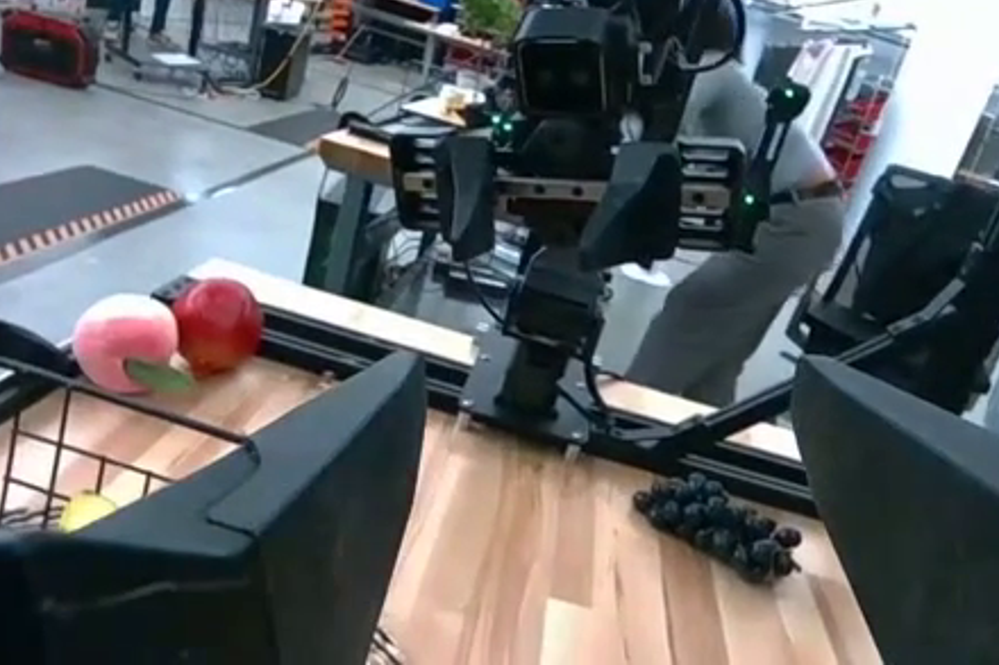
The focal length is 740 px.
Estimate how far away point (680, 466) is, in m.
0.72
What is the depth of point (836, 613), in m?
0.59
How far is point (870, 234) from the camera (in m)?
2.57
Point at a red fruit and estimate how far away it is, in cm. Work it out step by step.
Pixel: (216, 312)
Edge pixels: (212, 281), (228, 370)
Size in the image = √((228 - 212)² + (370 - 281)²) = 90 px
Physical size ≈ 8.3 cm
Distance from the camera = focal length × physical size / size in the image = 740 × 8.3 / 90 = 68.2 cm
